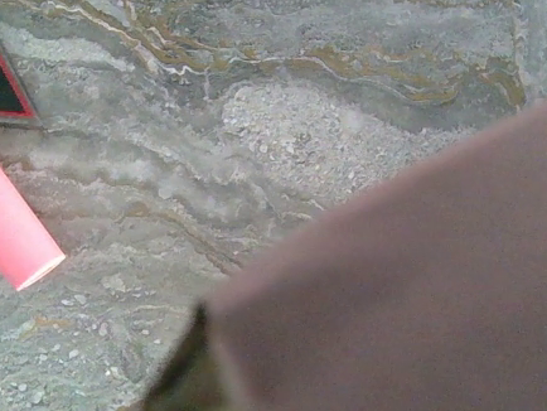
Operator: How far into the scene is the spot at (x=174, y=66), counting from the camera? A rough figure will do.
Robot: The depth is 0.23 m.
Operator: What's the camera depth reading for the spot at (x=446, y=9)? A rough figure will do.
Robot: Close to 0.27 m.
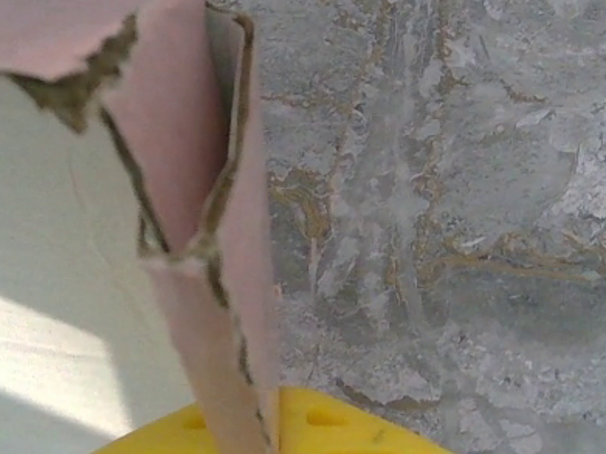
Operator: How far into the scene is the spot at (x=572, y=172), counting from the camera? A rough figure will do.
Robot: The depth is 0.25 m.
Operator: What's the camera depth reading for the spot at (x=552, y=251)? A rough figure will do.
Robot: Close to 0.25 m.
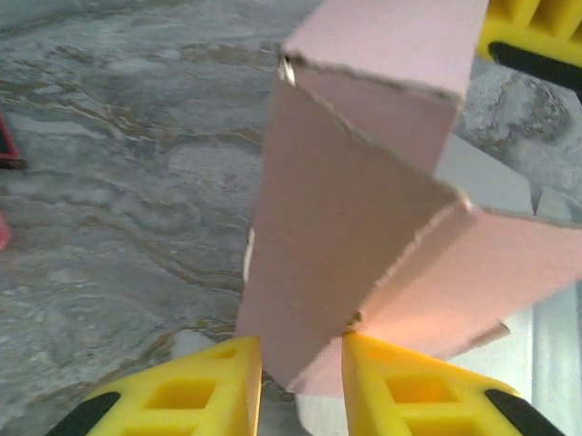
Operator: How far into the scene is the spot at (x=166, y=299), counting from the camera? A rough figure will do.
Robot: The depth is 0.19 m.
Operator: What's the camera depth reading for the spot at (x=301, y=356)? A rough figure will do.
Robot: Close to 0.12 m.
